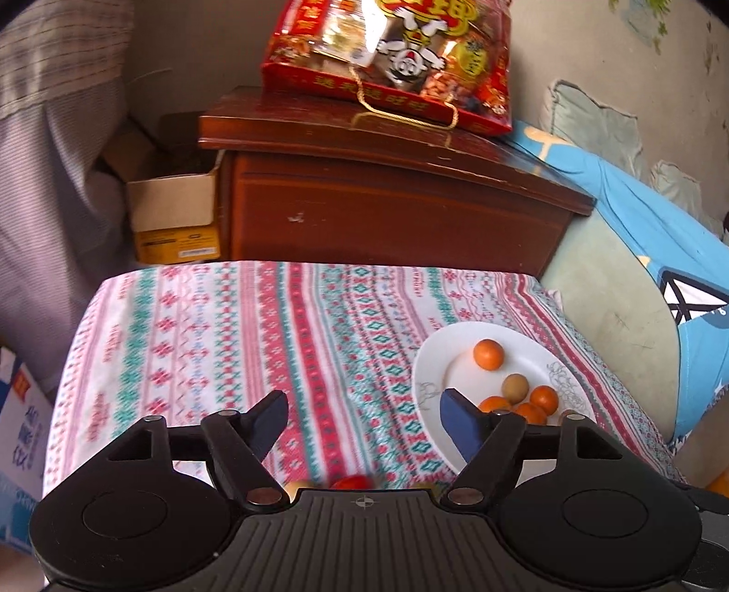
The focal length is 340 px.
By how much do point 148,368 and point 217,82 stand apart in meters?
0.575

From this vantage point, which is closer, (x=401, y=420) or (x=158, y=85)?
(x=401, y=420)

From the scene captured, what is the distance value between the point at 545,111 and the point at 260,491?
763 mm

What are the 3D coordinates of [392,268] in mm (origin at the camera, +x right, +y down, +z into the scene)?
(31, -31, 380)

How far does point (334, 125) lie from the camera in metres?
0.270

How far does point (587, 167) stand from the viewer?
411 millimetres

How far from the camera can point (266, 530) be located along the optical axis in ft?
0.152

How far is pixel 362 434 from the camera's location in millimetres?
236

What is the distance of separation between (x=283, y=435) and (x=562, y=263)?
46.1 cm

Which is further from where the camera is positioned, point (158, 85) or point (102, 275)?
point (158, 85)

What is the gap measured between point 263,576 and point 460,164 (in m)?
0.347

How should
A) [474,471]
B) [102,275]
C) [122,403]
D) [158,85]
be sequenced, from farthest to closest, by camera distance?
[158,85] → [102,275] → [122,403] → [474,471]

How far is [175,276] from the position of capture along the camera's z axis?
0.972 ft

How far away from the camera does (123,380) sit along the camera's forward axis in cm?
21.4

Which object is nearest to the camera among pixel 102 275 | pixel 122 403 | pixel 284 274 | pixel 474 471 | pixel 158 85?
pixel 474 471

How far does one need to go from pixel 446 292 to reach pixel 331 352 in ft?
0.581

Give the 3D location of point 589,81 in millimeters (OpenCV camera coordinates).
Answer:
(607, -597, 645)

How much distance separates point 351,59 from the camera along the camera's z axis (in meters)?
0.397

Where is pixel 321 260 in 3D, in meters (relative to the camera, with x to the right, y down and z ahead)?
(-0.046, -0.038, 0.365)

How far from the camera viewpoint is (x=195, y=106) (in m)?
0.548

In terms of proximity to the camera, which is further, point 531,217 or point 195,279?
point 531,217

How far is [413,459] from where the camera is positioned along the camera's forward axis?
0.748 ft

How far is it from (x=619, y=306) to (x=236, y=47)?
2.533ft
